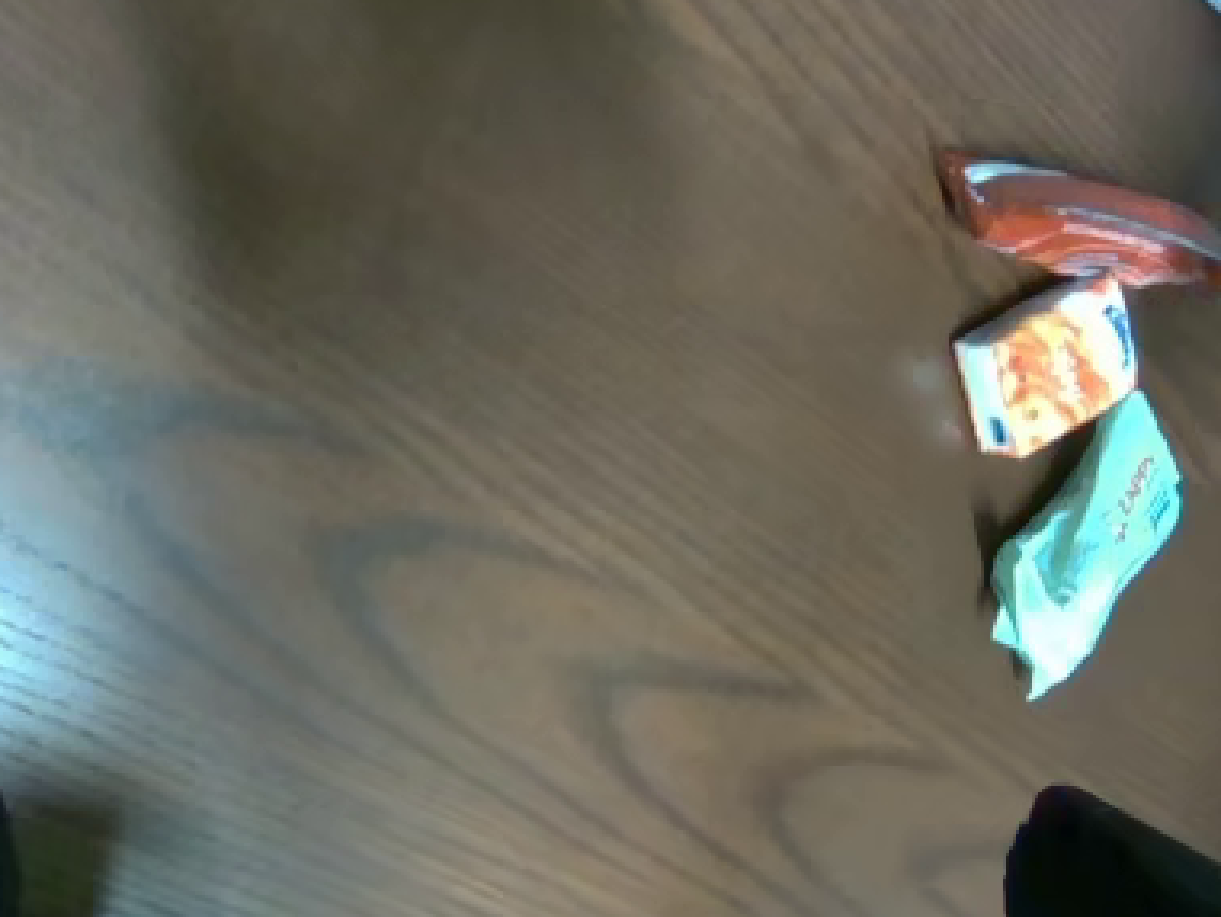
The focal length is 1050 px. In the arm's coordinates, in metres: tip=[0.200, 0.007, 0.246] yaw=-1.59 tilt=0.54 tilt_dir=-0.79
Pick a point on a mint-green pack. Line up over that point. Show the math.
Mint-green pack: pixel (1097, 533)
Going straight down, the gripper lands at: (194, 518)
Error right in the picture ≈ 0.376 m
Error up in the picture ≈ -0.018 m
Picture right, in the arm's axes = (cos(yaw), sin(yaw)) = (cos(-1.59), sin(-1.59)) = (-0.019, -1.000)
Picture up, in the arm's axes = (-sin(yaw), cos(yaw)) = (1.000, -0.019)
Move = error right * picture right + error up * picture up = 0.376 * (-0.019, -1.000) + (-0.018) * (1.000, -0.019) = (-0.025, -0.376) m
Goal = tip + move = (0.200, 0.007) + (-0.025, -0.376) = (0.175, -0.369) m
Distance to move = sqrt((-0.025)^2 + (-0.376)^2) = 0.377 m
Already lined up (within 0.02 m)? 0.377 >= 0.02, so no
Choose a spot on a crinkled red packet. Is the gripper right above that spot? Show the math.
Crinkled red packet: pixel (1091, 229)
Going straight down, the gripper lands at: (194, 518)
Error right in the picture ≈ 0.344 m
Error up in the picture ≈ 0.110 m
Picture right, in the arm's axes = (cos(yaw), sin(yaw)) = (cos(-1.59), sin(-1.59)) = (-0.019, -1.000)
Picture up, in the arm's axes = (-sin(yaw), cos(yaw)) = (1.000, -0.019)
Move = error right * picture right + error up * picture up = 0.344 * (-0.019, -1.000) + 0.110 * (1.000, -0.019) = (0.103, -0.346) m
Goal = tip + move = (0.200, 0.007) + (0.103, -0.346) = (0.303, -0.339) m
Distance to move = sqrt(0.103^2 + (-0.346)^2) = 0.361 m
Lined up (within 0.02 m)? 0.361 >= 0.02, so no
